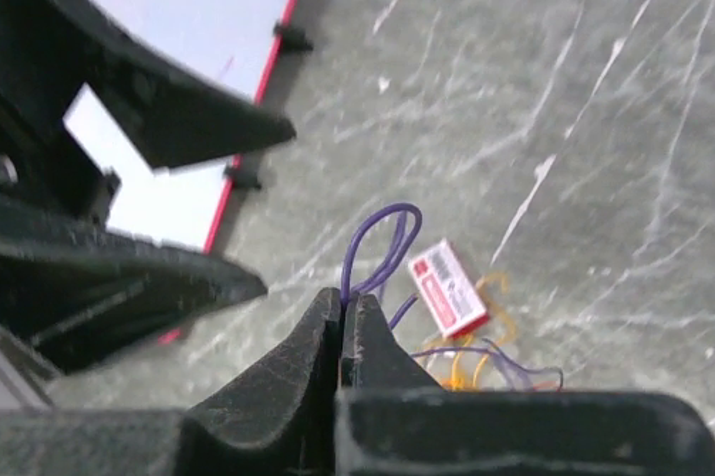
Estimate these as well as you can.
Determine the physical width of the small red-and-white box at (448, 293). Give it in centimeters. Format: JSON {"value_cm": 4}
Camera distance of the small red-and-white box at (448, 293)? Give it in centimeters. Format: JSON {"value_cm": 47}
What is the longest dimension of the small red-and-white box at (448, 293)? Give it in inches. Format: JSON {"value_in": 3}
